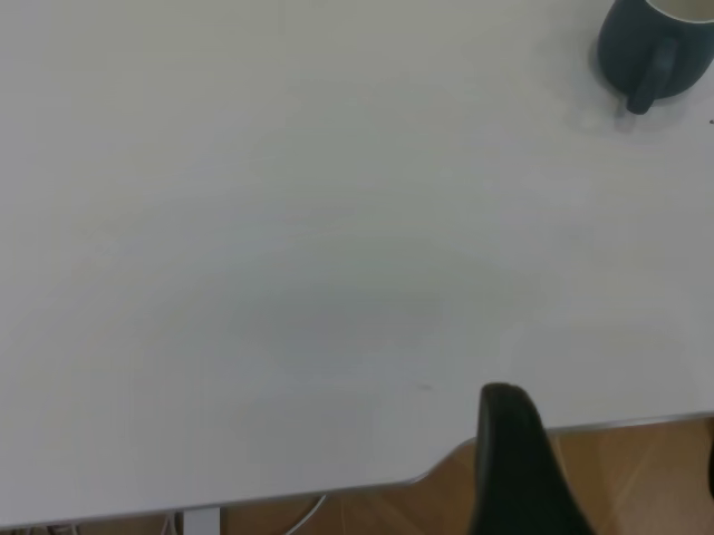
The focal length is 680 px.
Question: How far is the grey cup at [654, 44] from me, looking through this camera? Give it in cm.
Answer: Roughly 46.1 centimetres from the viewpoint.

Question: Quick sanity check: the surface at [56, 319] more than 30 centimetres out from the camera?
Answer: Yes.

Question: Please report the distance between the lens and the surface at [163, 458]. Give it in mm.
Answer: I'd say 412 millimetres.

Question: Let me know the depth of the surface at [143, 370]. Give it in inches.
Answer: Estimated at 17.0 inches.

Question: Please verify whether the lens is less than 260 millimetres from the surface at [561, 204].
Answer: No.

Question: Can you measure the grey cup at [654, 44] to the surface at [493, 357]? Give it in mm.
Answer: About 236 millimetres, straight-line.

